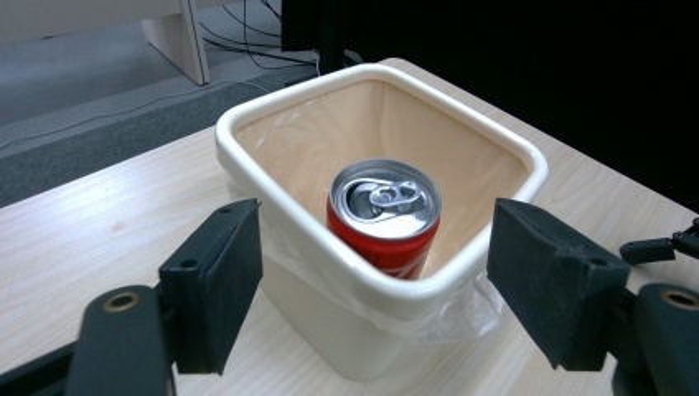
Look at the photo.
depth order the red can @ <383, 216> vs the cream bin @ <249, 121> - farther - The cream bin
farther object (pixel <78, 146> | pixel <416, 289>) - Pixel <78, 146>
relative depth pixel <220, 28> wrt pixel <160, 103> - 48.8 cm
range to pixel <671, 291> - 6.3 cm
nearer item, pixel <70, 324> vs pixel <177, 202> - Pixel <70, 324>
